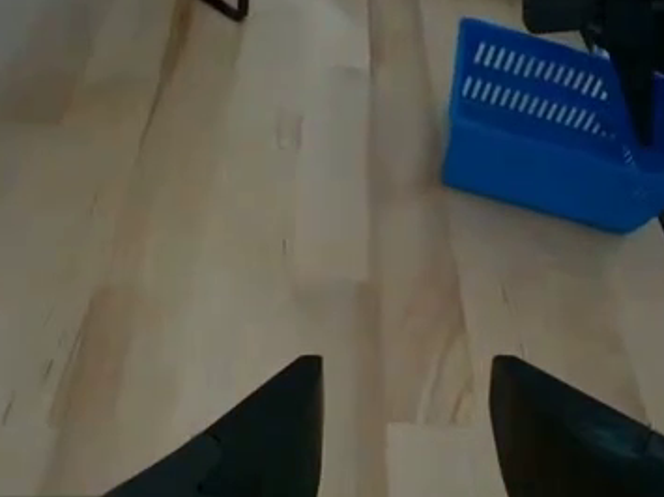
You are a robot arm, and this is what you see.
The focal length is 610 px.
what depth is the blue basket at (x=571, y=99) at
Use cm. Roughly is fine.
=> Approximately 42 cm.
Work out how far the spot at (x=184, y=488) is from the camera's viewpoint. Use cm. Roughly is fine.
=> Approximately 6 cm.
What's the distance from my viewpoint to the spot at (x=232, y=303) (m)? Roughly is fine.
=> Approximately 0.30 m.
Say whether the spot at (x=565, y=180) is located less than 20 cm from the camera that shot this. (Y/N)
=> N.
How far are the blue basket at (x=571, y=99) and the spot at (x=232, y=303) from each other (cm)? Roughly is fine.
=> Approximately 28 cm.
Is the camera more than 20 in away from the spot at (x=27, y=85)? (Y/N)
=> N.
